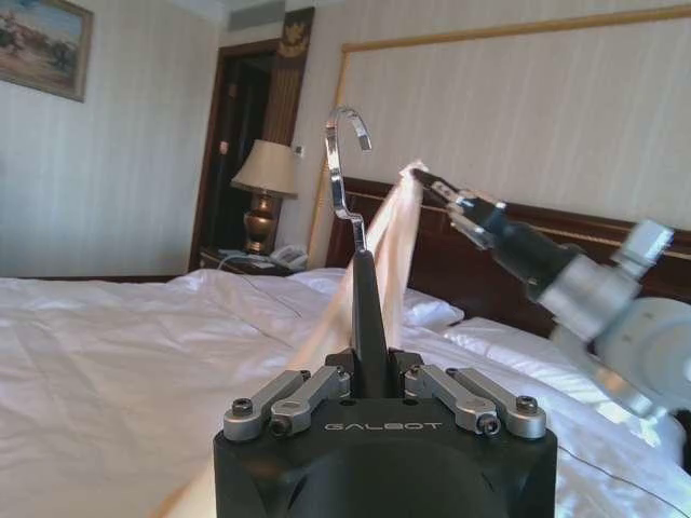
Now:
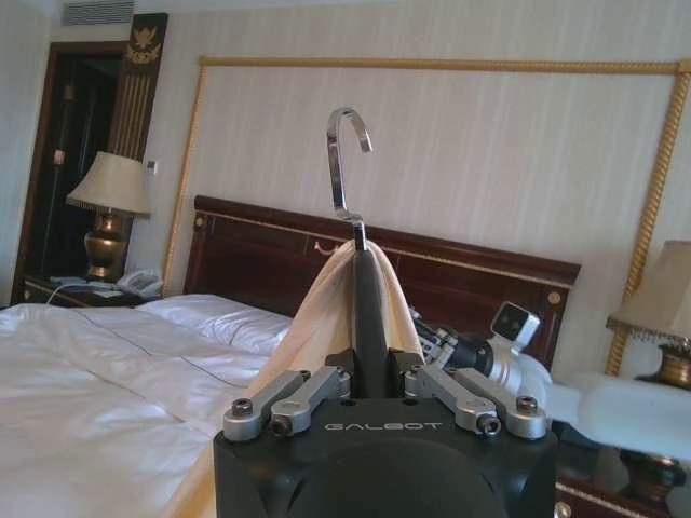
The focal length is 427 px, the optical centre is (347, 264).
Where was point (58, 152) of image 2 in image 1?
[223, 143]
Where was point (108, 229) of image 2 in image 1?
[263, 208]
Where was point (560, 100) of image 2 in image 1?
out of view
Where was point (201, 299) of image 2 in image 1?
[340, 272]
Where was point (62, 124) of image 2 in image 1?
[226, 118]
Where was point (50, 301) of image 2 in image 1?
[220, 269]
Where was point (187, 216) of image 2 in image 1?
[329, 196]
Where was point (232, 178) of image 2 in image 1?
[371, 159]
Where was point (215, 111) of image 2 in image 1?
[356, 95]
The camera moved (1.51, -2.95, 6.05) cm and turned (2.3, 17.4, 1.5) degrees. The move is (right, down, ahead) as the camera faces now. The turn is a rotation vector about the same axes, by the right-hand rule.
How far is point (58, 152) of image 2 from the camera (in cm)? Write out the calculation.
Match in image 1: (223, 143)
Lens distortion: small
Corrected for the turn = (223, 143) rotated by (-2.3, -17.4, -1.5) degrees = (62, 150)
Shift in x = 62 - 58 = 4 px, too small to triangulate
Depth ≈ 319.1 cm
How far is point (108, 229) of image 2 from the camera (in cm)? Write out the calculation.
Match in image 1: (263, 208)
Lens distortion: small
Corrected for the turn = (263, 208) rotated by (-2.3, -17.4, -1.5) degrees = (114, 224)
Shift in x = 114 - 108 = 6 px, too small to triangulate
Depth ≈ 242.3 cm
